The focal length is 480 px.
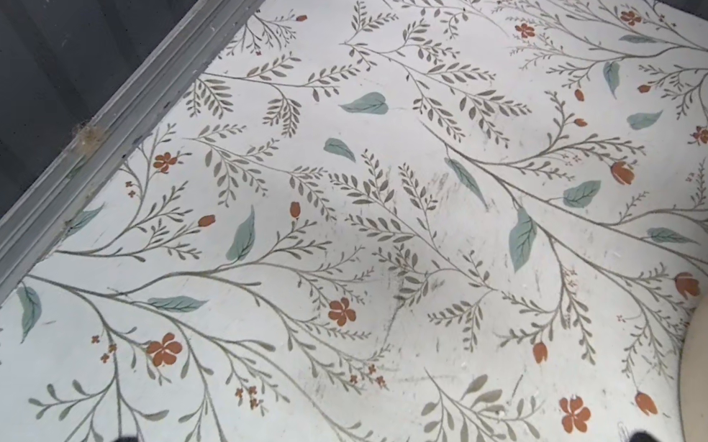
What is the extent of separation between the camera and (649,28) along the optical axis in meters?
0.367

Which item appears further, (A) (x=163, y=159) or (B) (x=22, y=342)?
(A) (x=163, y=159)

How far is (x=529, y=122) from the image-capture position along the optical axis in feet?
1.060

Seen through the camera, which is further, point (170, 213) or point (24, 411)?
point (170, 213)

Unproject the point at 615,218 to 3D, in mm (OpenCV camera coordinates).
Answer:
(163, -2, 294)

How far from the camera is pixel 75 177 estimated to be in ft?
1.020

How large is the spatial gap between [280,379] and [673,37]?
377 millimetres

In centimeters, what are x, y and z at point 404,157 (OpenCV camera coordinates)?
(3.3, -3.9, 30.7)

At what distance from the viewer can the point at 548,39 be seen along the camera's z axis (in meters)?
0.358

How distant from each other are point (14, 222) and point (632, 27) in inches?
18.47

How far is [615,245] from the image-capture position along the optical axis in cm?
28.6

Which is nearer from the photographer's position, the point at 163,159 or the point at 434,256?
the point at 434,256

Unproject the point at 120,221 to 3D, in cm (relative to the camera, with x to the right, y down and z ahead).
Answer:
(-13.1, -0.1, 28.2)

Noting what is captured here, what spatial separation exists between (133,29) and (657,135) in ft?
1.278

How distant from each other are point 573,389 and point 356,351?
0.114 meters

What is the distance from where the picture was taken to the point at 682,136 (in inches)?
12.72

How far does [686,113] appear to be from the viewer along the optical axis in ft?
1.088

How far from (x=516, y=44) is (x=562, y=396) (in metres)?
0.234

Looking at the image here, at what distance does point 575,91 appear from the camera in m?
0.336

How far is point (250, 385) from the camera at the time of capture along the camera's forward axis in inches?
9.76

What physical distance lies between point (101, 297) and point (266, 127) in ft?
0.427
